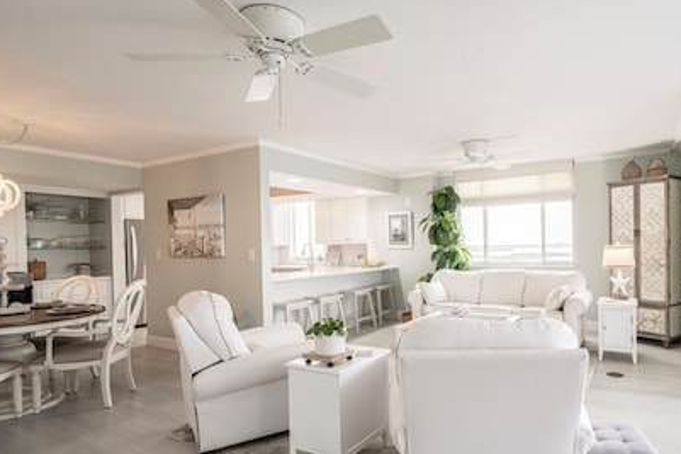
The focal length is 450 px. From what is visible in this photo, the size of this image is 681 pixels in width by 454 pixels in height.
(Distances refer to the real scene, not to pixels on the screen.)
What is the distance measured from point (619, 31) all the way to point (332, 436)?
2836 millimetres

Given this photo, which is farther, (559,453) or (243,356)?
(243,356)

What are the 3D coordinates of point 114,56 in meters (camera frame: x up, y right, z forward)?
(1.08, -1.40, 2.95)

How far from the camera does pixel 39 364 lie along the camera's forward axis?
164 inches

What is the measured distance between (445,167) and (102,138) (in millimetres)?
4682

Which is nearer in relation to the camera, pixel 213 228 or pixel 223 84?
pixel 223 84

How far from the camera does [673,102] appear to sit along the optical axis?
12.3 feet

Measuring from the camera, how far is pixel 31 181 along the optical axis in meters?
6.26

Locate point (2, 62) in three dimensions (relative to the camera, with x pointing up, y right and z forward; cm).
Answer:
(106, -212, 306)

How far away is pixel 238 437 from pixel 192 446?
1.22 ft

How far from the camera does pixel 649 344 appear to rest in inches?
215

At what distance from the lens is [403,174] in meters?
8.14

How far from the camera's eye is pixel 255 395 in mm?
3265

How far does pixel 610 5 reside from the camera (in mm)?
2099

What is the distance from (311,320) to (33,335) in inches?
123

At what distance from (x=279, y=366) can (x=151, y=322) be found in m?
4.15

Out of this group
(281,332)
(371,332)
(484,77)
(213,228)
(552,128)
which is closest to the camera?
(484,77)

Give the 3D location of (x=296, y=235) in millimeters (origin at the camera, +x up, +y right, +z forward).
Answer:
(-145, -846, 9492)

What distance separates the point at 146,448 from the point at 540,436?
2.65m

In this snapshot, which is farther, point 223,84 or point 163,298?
point 163,298

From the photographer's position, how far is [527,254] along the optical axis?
283 inches

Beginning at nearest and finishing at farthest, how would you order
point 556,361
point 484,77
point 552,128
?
point 556,361 < point 484,77 < point 552,128

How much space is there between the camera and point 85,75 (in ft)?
10.8
